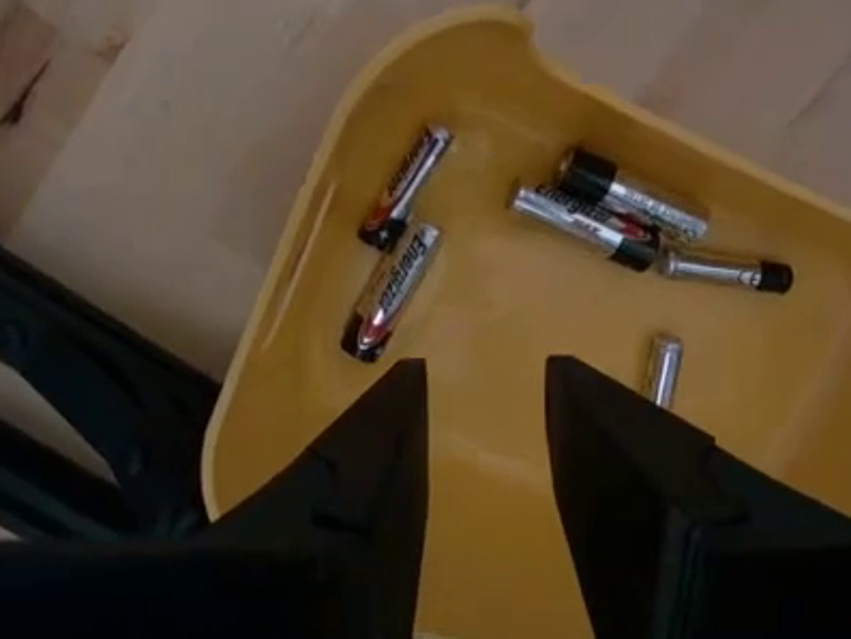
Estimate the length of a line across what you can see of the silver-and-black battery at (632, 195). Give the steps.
True size ≈ 5.2 cm
Opposite edges: (560, 164), (706, 227)
Size in the image = √((706 − 560)² + (227 − 164)²) = 159 px
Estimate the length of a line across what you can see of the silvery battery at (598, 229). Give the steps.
True size ≈ 4.9 cm
Opposite edges: (513, 196), (656, 253)
Size in the image = √((656 − 513)² + (253 − 196)²) = 154 px
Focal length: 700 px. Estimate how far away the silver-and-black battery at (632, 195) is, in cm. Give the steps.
Distance = focal length × true size ÷ size in the image = 700 × 5.2 ÷ 159 = 22.9 cm
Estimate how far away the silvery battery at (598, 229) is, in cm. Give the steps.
Distance = focal length × true size ÷ size in the image = 700 × 4.9 ÷ 154 = 22.3 cm
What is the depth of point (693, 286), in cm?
23.5
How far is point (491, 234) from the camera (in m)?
0.227
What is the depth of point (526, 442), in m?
0.245
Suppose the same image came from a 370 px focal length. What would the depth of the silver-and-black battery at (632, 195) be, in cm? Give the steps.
Distance = focal length × true size ÷ size in the image = 370 × 5.2 ÷ 159 = 12.1 cm
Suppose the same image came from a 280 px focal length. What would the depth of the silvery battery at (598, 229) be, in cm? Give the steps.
Distance = focal length × true size ÷ size in the image = 280 × 4.9 ÷ 154 = 8.9 cm
